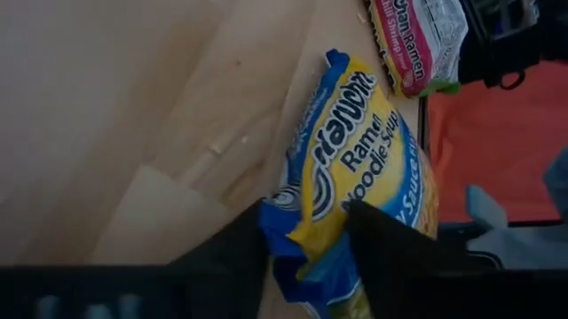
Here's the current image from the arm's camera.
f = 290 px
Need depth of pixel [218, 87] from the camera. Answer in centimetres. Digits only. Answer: 11.1
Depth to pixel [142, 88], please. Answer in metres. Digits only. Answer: 0.092
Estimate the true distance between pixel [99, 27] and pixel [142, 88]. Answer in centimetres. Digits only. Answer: 2.0
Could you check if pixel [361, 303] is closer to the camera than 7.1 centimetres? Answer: no
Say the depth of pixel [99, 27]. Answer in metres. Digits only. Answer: 0.085
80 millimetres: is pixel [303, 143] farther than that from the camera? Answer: yes
